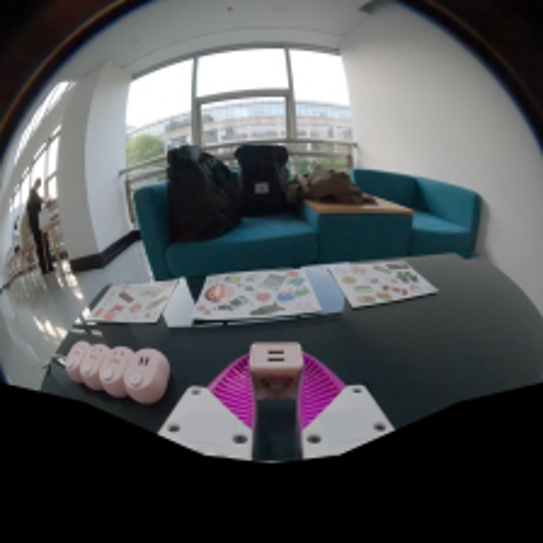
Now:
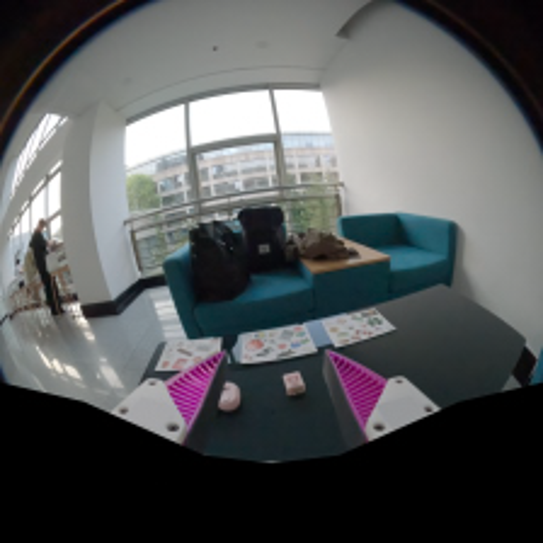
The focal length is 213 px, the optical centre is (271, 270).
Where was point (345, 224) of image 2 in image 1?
[358, 176]
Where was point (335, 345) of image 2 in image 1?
[351, 303]
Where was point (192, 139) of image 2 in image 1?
[198, 90]
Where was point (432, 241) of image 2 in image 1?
[455, 210]
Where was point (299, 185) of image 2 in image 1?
[309, 140]
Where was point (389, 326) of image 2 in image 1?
[427, 285]
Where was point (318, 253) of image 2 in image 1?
[327, 192]
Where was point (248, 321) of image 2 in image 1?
[230, 268]
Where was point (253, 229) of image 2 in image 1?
[250, 166]
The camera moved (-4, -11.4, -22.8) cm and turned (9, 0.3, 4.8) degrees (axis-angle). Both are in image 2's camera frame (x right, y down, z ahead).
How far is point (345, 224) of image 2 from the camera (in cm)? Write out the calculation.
Same point in image 1: (358, 176)
Lens distortion: too large to triangulate
Depth ≈ 157.2 cm
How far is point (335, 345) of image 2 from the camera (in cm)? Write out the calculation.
Same point in image 1: (351, 303)
Lens distortion: too large to triangulate
Depth ≈ 54.8 cm
